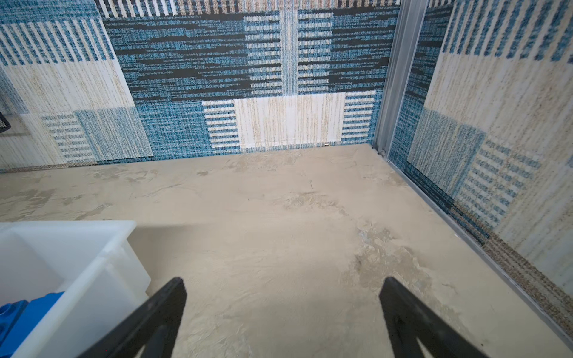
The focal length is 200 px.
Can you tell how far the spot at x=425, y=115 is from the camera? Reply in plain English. Maybe 38.0 cm.
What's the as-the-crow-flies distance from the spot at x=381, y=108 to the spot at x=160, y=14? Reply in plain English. The distance is about 48.7 cm.
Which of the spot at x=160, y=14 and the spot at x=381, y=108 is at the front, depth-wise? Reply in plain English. I'd say the spot at x=160, y=14.
